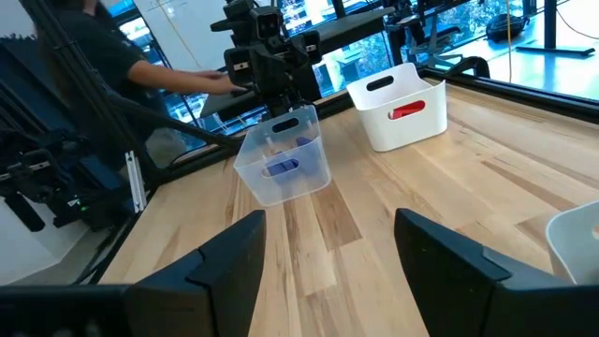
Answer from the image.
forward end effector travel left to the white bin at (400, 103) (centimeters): 36.6
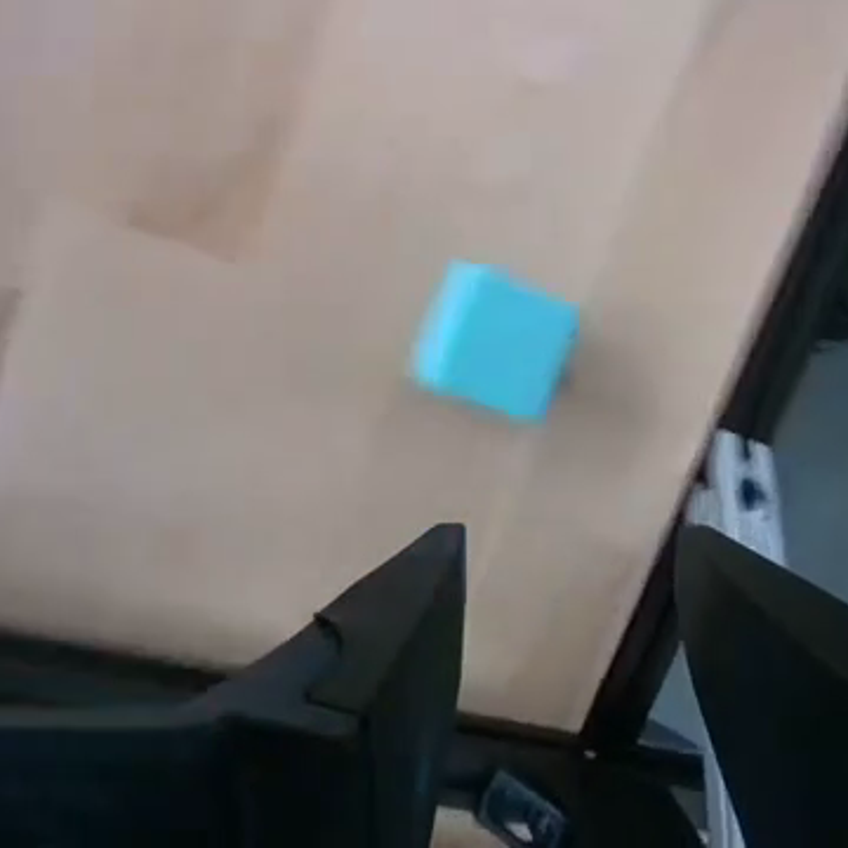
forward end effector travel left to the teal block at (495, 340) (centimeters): 9.6
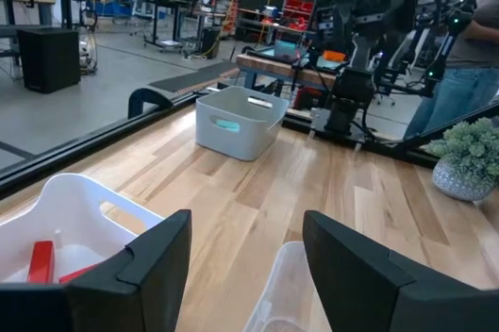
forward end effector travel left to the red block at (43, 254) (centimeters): 12.6
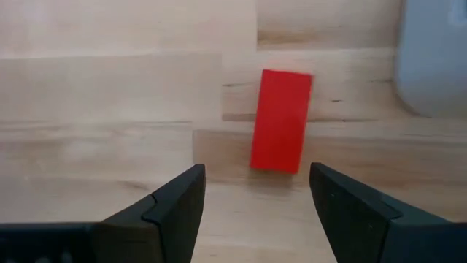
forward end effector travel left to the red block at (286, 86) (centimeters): 4.6
